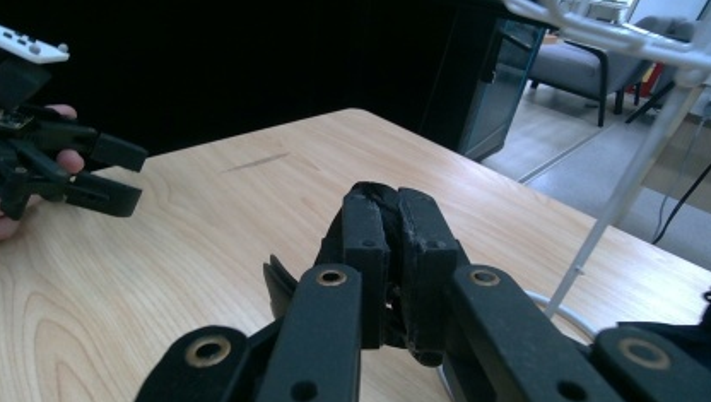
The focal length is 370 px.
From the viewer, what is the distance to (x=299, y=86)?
1.310 metres

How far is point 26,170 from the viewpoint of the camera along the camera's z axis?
0.737 feet

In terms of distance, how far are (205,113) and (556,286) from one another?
1041 mm

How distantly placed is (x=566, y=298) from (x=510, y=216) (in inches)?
4.50

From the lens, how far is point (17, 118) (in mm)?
257

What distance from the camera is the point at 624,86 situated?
9.383 ft

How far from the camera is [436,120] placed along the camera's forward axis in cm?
138.9

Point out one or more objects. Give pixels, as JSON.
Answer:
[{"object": "black bow tie", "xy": [388, 221]}]

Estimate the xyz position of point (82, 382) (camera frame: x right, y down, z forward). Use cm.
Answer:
(-15.4, 10.3, 20.9)

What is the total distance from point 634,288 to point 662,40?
29.3cm

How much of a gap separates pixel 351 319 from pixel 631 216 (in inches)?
78.94

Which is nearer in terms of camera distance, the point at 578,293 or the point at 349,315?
the point at 349,315

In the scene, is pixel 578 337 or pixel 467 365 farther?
pixel 578 337

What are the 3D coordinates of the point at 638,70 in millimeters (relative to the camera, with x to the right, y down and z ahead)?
(2180, -1001, 2835)

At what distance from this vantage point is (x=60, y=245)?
0.291 metres

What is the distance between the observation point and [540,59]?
9.034 feet

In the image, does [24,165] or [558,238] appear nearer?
[24,165]

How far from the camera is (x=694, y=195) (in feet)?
3.741
